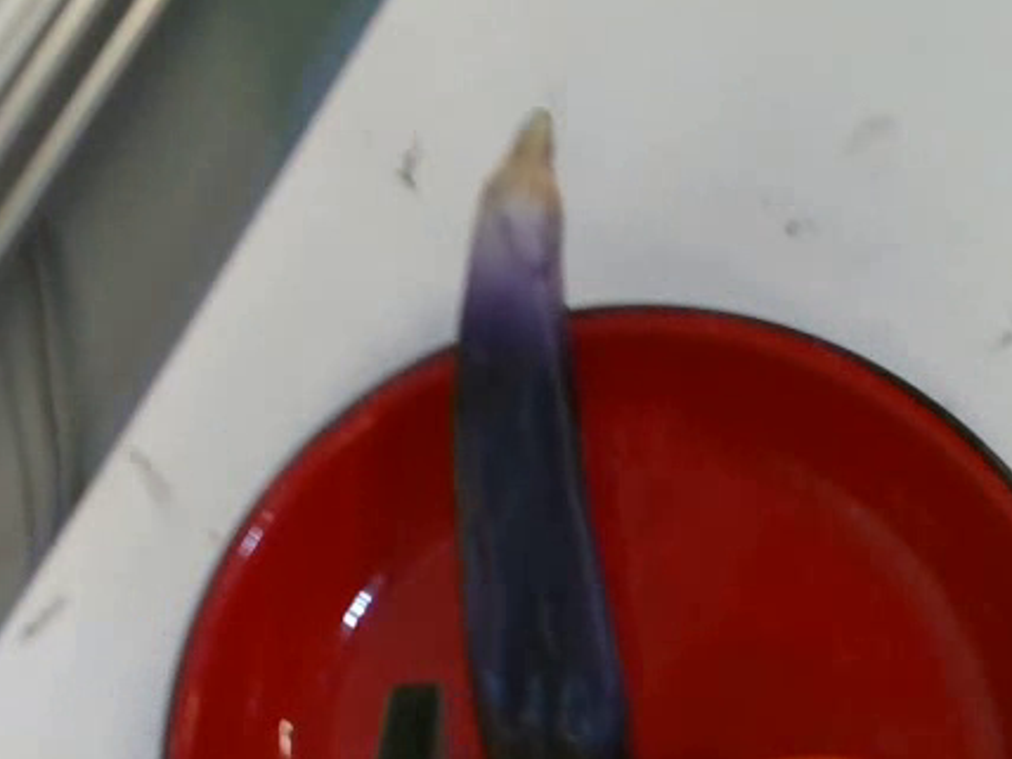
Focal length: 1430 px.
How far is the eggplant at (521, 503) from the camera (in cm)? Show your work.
Actual span: about 3.4 cm
Endpoints: (457, 512), (588, 495)
Apparent span = sqrt((588 - 457)^2 + (512 - 495)^2) = 132 px
Depth = focal length * actual span / apparent span = 1430 * 3.4 / 132 = 36.8 cm
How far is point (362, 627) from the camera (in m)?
0.413
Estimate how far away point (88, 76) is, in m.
0.556
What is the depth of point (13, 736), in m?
0.433
